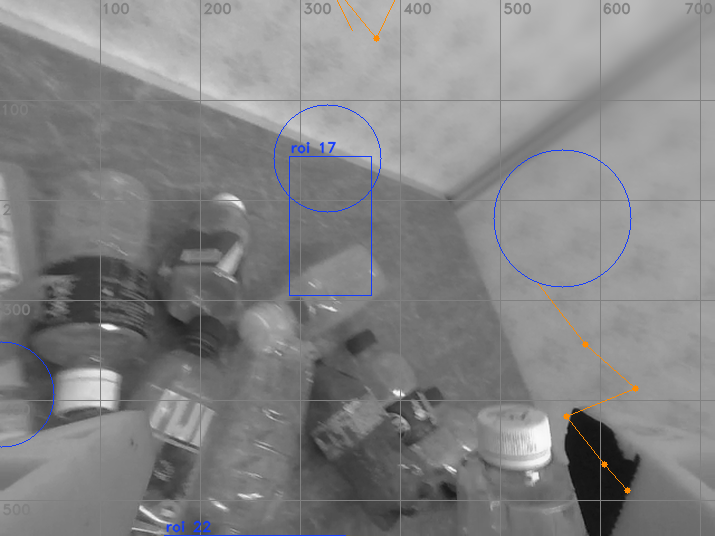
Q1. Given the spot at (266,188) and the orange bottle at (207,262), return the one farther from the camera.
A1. spot at (266,188)

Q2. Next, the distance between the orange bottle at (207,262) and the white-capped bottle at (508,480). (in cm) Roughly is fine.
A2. 23

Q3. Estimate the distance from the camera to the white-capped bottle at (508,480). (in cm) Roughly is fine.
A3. 19

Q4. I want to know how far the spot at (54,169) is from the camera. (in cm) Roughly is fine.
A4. 34

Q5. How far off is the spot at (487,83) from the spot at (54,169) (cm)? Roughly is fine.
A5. 56

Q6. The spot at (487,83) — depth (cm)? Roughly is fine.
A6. 64

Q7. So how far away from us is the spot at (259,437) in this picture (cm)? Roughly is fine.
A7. 28

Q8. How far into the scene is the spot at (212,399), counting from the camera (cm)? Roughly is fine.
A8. 28

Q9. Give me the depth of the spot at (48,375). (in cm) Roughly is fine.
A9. 27

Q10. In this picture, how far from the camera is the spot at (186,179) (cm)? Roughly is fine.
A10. 42

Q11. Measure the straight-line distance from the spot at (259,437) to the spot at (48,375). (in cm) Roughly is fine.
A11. 14

